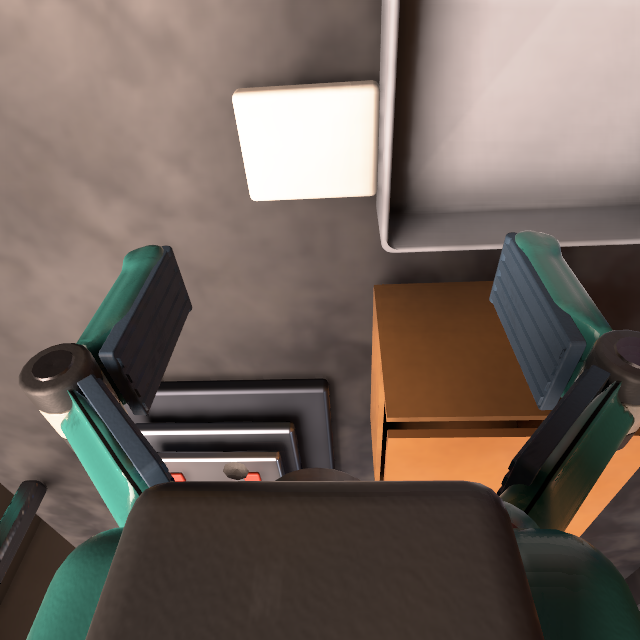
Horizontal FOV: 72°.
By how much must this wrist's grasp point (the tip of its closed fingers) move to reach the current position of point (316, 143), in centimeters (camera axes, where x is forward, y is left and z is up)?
(5.2, 0.7, 6.0)

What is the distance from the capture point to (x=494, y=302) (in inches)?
5.27

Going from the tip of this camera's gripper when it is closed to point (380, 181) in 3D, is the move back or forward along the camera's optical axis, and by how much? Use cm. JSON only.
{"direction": "forward", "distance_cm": 5.0}

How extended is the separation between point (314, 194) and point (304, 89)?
4.4cm

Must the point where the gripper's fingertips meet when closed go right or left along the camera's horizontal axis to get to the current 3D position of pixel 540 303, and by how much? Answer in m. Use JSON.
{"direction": "right", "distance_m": 0.047}

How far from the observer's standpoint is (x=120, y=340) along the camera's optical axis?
10.2 cm

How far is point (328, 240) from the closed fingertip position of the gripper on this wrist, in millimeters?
100

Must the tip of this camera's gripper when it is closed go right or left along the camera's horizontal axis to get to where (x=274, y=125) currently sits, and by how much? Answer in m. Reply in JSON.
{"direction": "left", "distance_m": 0.024}

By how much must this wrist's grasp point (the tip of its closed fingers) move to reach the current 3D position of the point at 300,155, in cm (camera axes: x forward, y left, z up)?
(5.6, 1.4, 5.7)

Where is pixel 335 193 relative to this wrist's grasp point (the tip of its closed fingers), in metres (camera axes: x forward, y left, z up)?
(0.068, -0.002, 0.043)

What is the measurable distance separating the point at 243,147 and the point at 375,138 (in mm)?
57

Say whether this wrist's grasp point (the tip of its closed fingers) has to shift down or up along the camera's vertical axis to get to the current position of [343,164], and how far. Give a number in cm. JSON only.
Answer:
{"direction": "up", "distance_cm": 5.3}

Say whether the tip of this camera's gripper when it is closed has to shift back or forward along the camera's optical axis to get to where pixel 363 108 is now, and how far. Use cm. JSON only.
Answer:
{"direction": "forward", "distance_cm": 4.2}

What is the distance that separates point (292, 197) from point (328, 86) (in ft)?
0.163

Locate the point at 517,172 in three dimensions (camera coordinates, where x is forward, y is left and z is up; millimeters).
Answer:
(200, -90, 67)

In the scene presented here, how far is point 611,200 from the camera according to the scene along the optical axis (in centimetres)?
20.8

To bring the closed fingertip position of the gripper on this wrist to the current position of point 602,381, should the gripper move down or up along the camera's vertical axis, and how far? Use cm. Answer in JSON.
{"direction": "down", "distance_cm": 2.7}

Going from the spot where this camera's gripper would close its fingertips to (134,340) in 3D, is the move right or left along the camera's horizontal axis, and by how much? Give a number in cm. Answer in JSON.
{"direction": "left", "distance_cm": 5.0}

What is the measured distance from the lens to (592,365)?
0.088 meters

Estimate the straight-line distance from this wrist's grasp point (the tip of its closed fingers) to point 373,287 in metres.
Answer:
0.120
